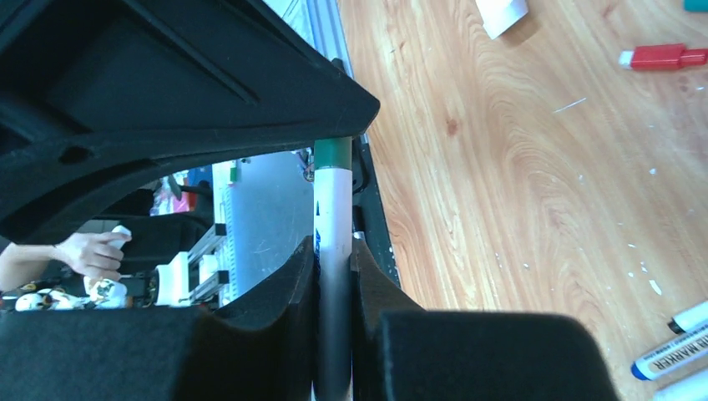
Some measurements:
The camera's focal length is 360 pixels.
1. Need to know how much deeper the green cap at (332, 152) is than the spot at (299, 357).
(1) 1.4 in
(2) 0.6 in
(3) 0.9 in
1
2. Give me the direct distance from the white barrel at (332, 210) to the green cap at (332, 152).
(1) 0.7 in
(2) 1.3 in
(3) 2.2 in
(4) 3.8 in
1
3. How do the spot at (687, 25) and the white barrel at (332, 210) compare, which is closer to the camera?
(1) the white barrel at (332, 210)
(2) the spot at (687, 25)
1
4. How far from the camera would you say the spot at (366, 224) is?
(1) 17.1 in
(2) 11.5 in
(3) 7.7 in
1
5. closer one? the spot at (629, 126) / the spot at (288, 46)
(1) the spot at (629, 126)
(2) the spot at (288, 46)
2
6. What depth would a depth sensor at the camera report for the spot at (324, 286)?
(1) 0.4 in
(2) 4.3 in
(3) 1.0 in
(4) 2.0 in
2
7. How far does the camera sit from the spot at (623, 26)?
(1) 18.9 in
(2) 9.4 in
2
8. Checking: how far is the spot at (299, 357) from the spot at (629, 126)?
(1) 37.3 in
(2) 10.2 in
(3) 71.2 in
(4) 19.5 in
2
